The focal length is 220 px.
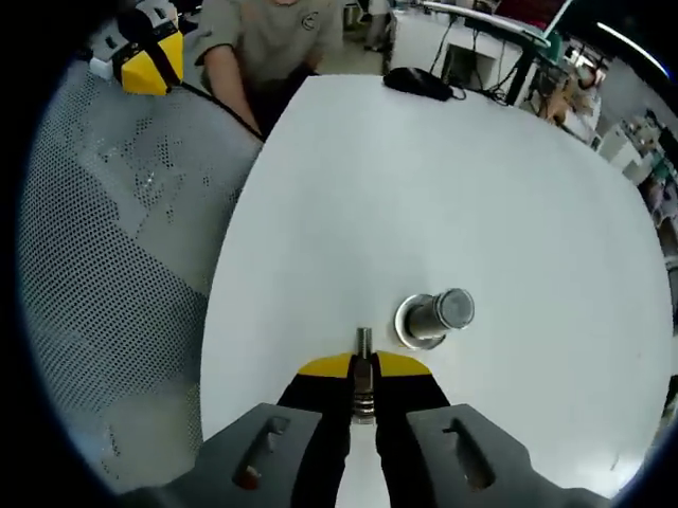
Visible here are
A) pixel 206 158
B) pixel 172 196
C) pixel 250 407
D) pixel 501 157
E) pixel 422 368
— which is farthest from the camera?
pixel 501 157

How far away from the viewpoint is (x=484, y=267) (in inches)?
6.48

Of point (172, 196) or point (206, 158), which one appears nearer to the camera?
point (172, 196)

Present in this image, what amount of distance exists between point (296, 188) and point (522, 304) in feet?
0.757

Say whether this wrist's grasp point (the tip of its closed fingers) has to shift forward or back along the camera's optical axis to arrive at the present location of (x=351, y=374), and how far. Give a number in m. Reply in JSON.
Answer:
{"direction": "back", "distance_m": 0.040}

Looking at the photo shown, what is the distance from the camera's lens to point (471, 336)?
0.143m

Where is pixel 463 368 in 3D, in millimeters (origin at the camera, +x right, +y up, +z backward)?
(80, -83, -133)

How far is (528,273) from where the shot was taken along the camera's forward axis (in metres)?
0.161

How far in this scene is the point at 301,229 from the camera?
7.09 inches

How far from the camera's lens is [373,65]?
213.6cm

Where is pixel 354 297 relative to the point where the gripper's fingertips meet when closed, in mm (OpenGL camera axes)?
(-10, 24, -29)

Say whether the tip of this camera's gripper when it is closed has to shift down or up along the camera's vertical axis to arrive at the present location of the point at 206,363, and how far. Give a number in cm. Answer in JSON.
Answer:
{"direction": "down", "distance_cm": 3.2}

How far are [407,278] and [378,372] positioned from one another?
87 mm

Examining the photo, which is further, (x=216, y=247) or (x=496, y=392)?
(x=216, y=247)

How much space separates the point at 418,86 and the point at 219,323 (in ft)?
1.302

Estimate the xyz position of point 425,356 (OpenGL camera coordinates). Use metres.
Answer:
(0.050, -0.071, -0.139)

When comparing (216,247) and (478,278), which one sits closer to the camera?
(478,278)

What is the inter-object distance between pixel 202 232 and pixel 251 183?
7.0 centimetres

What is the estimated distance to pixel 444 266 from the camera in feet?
0.543

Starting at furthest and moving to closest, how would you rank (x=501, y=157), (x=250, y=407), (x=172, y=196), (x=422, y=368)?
(x=501, y=157) → (x=172, y=196) → (x=250, y=407) → (x=422, y=368)

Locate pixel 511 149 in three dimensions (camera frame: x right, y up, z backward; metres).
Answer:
(0.222, 0.148, -0.232)

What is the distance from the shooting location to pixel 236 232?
0.591 feet

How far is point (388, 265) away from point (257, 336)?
0.364 feet

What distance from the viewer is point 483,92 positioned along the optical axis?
11.87 inches

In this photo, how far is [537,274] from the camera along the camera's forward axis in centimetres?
16.0

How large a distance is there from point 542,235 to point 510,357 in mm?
137

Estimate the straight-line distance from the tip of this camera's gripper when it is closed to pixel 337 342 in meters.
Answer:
0.028
